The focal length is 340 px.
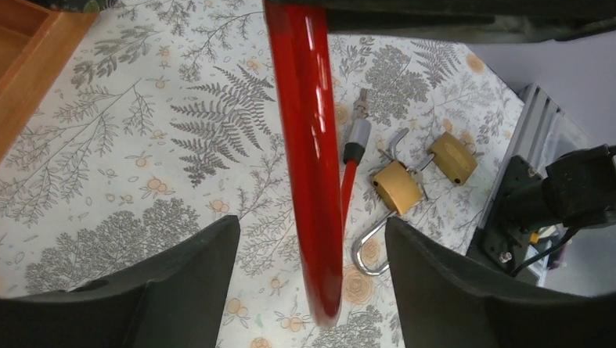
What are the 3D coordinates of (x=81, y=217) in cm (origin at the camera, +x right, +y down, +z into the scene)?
(-18.7, 3.6, 28.1)

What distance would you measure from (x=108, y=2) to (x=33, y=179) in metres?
0.18

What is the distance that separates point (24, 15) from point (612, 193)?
1.930 ft

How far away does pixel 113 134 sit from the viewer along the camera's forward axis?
315mm

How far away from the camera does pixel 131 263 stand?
282mm

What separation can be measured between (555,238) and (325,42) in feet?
1.91

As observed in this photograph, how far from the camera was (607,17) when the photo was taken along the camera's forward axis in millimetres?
68

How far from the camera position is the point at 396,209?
1.296 ft

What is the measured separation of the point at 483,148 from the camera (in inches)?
20.32

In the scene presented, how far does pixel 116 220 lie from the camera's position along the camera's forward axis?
0.29 metres

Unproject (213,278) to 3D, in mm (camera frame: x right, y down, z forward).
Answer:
(-32, 35, 114)

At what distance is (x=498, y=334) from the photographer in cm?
5.7

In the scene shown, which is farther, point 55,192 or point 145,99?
point 145,99

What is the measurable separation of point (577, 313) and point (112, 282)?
0.09 meters

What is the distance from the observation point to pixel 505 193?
48.4 centimetres

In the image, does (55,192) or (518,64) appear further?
(518,64)

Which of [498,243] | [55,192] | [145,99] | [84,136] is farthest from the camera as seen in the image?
[498,243]
